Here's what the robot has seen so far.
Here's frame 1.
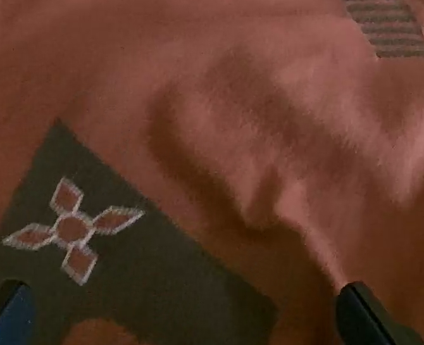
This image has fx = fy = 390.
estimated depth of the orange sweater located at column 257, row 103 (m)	0.260
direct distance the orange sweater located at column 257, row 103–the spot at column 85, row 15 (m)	0.151
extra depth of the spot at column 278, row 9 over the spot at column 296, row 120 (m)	0.059
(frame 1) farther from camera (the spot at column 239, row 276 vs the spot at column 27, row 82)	spot at column 27, row 82
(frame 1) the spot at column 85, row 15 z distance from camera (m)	0.276
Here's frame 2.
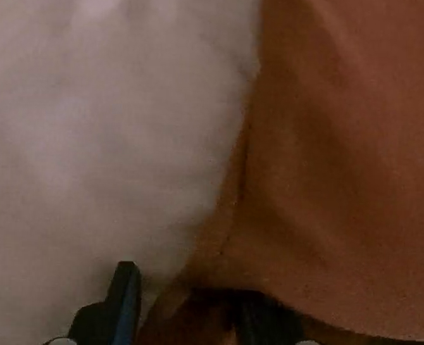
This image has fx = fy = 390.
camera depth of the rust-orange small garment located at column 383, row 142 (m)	0.147
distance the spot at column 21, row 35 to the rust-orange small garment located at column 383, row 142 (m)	0.159
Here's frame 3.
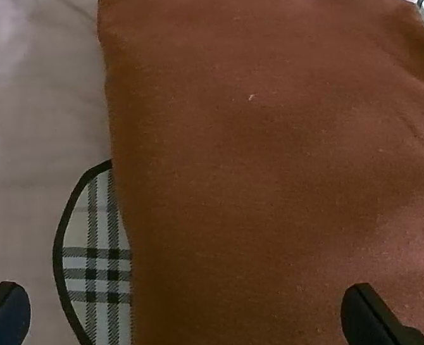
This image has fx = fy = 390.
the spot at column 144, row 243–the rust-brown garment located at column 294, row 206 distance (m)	0.076
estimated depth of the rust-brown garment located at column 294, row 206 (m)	0.191
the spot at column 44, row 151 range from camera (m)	0.248
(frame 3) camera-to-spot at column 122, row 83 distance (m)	0.232
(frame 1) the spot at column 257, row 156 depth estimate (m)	0.242
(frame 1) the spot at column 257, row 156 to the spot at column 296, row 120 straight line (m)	0.041
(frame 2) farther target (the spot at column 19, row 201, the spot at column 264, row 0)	spot at column 264, row 0
